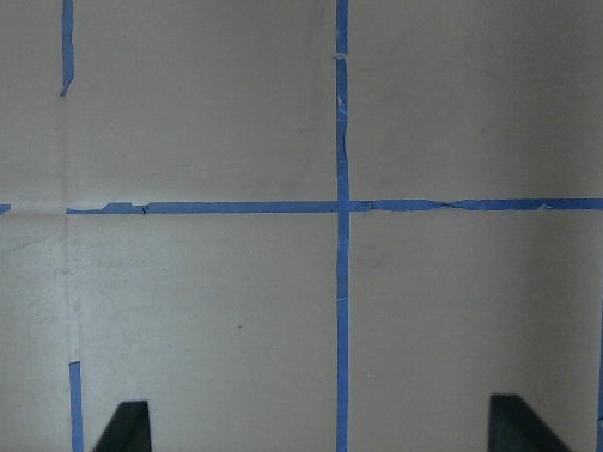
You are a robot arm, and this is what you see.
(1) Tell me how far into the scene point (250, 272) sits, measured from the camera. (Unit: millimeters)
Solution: From the lens, point (250, 272) is about 508 mm away.
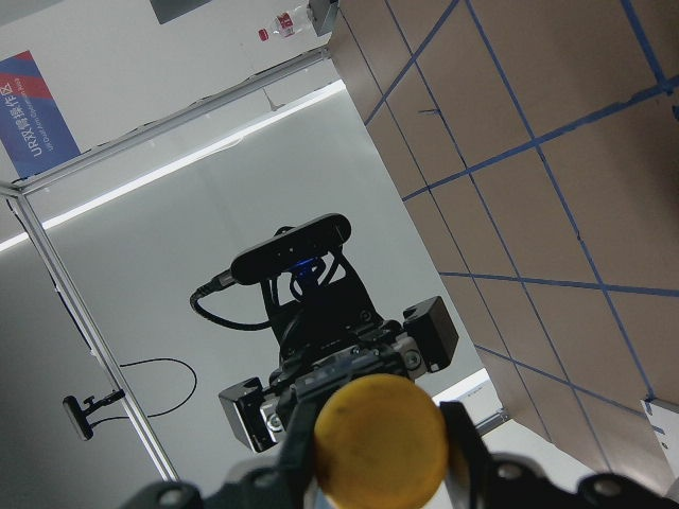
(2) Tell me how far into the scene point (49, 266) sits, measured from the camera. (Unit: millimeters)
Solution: From the lens, point (49, 266) is about 1291 mm away.
